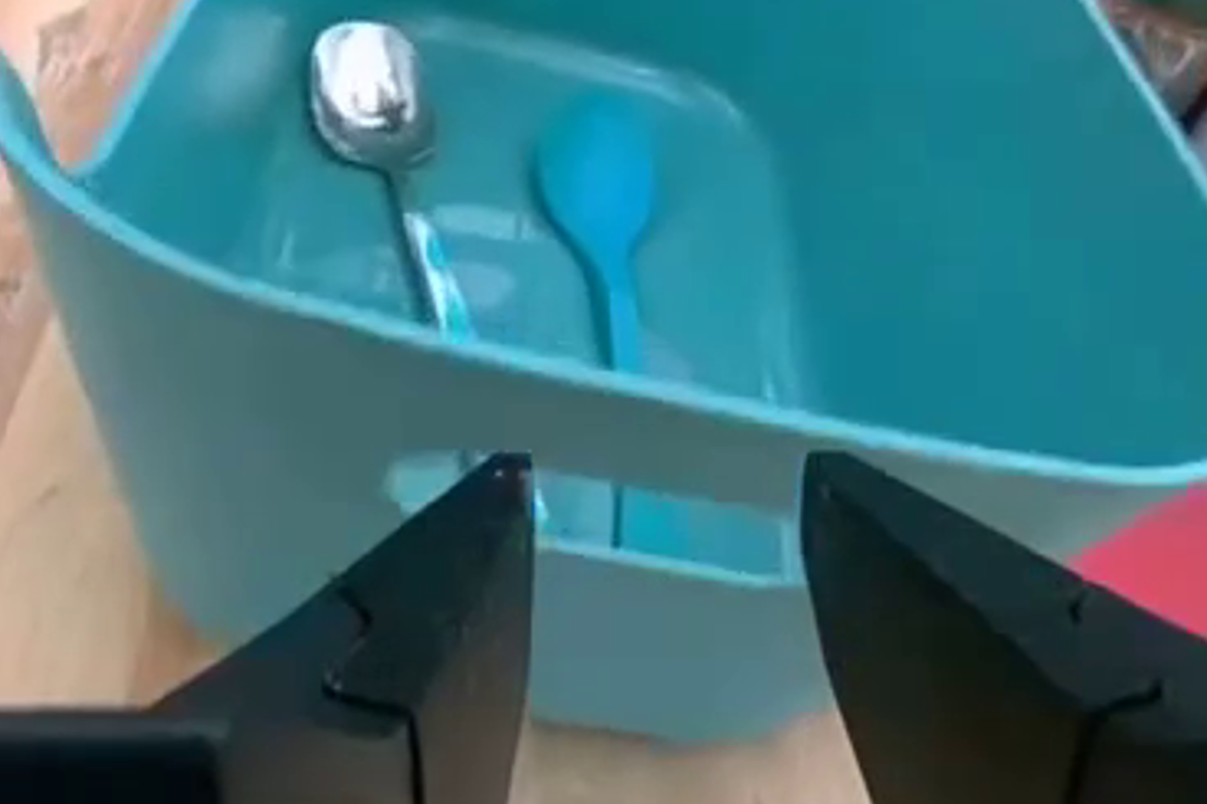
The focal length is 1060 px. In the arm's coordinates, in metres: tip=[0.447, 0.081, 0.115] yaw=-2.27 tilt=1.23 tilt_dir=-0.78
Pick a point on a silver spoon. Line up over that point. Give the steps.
Silver spoon: at (368, 83)
Where the gripper would land: below the image
Error right in the image ≈ -0.053 m
Error up in the image ≈ 0.214 m
Image right, in the arm's axes = (cos(yaw), sin(yaw)) = (cos(-2.27), sin(-2.27)) = (-0.644, -0.765)
Image up, in the arm's axes = (-sin(yaw), cos(yaw)) = (0.765, -0.644)
Move = error right × image right + error up × image up = -0.053 × (-0.644, -0.765) + 0.214 × (0.765, -0.644) = (0.198, -0.097) m
New position = tip + move = (0.447, 0.081) + (0.198, -0.097) = (0.645, -0.016) m
Distance to move = √(0.198² + (-0.097)²) = 0.220 m
Lined up before moving (within 0.02 m)? 0.220 ≥ 0.02, so no
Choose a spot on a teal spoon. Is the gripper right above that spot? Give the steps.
Teal spoon: at (592, 191)
Where the gripper would land: below the image
Error right in the image ≈ 0.018 m
Error up in the image ≈ 0.197 m
Image right, in the arm's axes = (cos(yaw), sin(yaw)) = (cos(-2.27), sin(-2.27)) = (-0.644, -0.765)
Image up, in the arm's axes = (-sin(yaw), cos(yaw)) = (0.765, -0.644)
Move = error right × image right + error up × image up = 0.018 × (-0.644, -0.765) + 0.197 × (0.765, -0.644) = (0.139, -0.141) m
New position = tip + move = (0.447, 0.081) + (0.139, -0.141) = (0.586, -0.060) m
Distance to move = √(0.139² + (-0.141)²) = 0.198 m
Lined up (within 0.02 m)? 0.198 ≥ 0.02, so no
